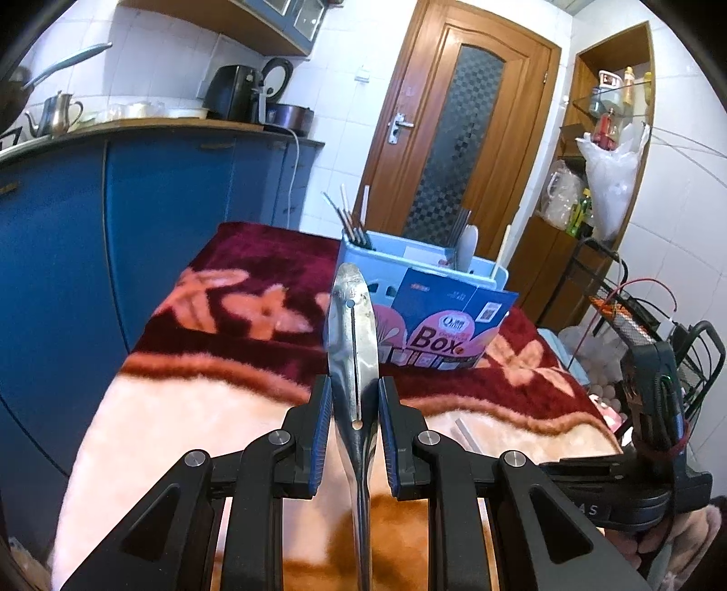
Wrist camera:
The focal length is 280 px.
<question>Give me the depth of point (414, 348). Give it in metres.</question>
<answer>0.263m</answer>
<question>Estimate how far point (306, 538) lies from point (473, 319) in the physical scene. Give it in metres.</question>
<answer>0.222m</answer>
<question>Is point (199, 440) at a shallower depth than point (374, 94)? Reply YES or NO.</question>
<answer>YES</answer>
